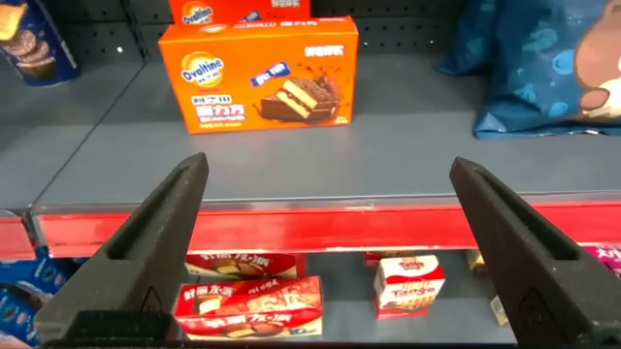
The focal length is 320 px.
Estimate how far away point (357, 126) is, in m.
0.329
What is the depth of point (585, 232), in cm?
26.1
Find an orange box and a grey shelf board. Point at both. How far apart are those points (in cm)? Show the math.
Orange box: pixel (262, 74), depth ≈ 28.5 cm
Grey shelf board: pixel (378, 158), depth ≈ 29.2 cm
Difference in the image plane ≈ 13.0 cm
Depth difference = 29.2 - 28.5 = 0.7 cm
Total distance = √(difference in the image plane² + depth difference²) = √(13.0² + 0.7²) = 13.0 cm
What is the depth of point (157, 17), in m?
0.422
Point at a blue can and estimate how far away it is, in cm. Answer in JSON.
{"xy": [33, 47], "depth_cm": 37.9}
